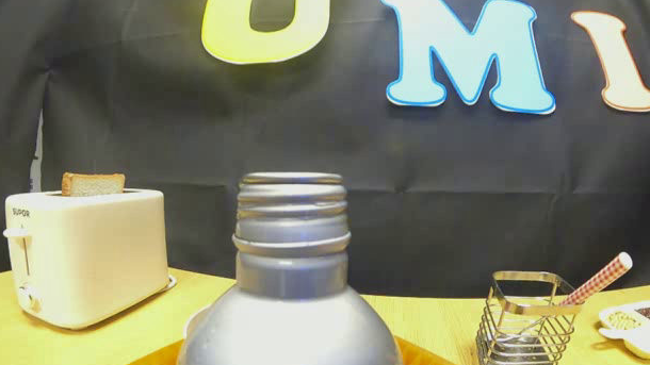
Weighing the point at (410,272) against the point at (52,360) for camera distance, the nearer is the point at (52,360).
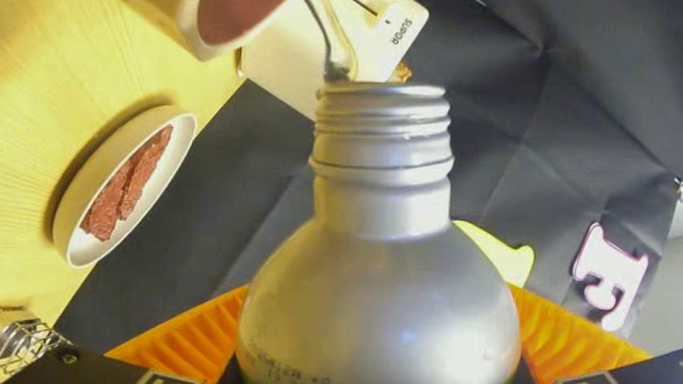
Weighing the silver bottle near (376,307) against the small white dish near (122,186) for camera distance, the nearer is the silver bottle.
